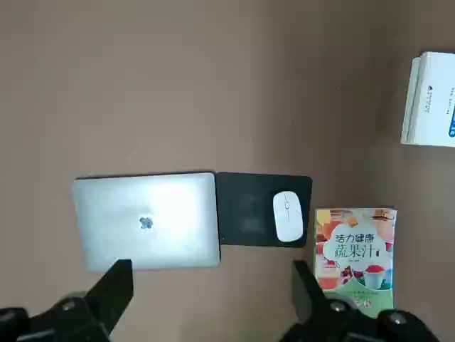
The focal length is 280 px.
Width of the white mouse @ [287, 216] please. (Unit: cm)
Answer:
5.7 cm.
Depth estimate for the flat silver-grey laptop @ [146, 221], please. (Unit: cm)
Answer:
60.0 cm.
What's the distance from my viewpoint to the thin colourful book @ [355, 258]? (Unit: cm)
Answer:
60.7 cm.
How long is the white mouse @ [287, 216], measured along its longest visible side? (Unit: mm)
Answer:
112 mm.
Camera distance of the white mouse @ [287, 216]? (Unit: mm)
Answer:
581 mm.
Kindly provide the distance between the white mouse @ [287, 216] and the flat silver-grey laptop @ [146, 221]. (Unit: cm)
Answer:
30.5 cm.
